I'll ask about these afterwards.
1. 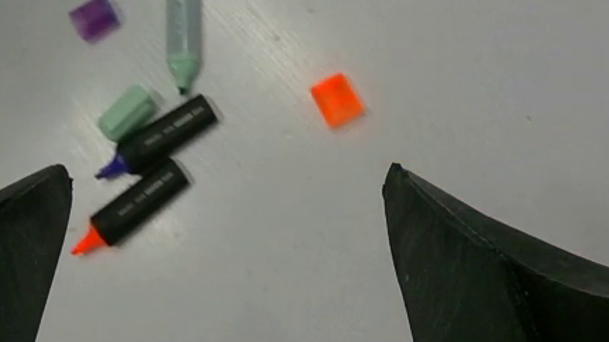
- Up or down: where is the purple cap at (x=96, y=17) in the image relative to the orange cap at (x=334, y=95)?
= up
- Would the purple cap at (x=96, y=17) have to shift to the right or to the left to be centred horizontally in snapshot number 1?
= right
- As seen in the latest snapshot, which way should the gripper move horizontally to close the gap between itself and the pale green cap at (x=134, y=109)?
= left
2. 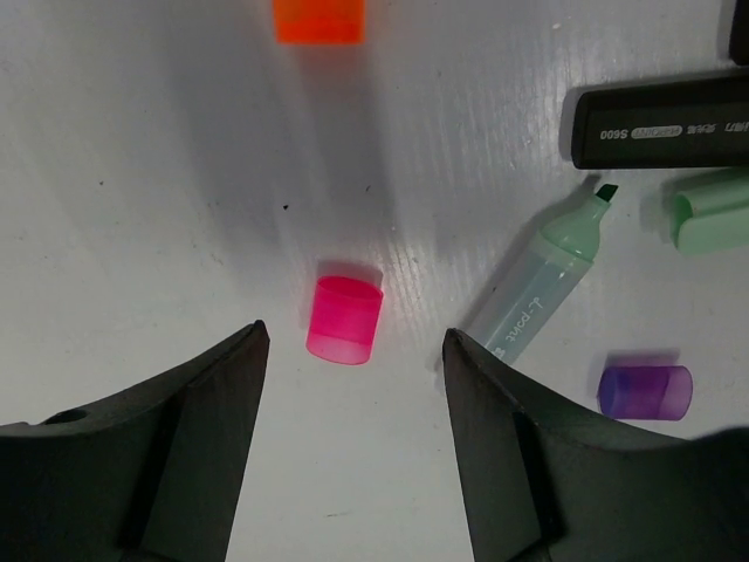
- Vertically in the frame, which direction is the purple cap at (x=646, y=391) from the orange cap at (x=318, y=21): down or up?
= down
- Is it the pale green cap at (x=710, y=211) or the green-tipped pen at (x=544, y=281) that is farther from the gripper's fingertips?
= pale green cap
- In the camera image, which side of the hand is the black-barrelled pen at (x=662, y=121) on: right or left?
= right
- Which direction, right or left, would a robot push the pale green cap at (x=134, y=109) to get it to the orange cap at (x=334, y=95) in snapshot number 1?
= right
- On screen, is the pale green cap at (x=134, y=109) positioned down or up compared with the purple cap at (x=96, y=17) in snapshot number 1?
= down
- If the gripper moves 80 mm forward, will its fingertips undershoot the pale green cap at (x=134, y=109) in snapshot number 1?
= yep
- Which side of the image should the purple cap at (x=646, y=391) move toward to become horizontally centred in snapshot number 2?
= left
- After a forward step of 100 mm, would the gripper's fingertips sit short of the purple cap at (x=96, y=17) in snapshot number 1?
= yep
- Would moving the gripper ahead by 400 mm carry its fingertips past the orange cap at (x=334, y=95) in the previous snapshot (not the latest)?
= yep
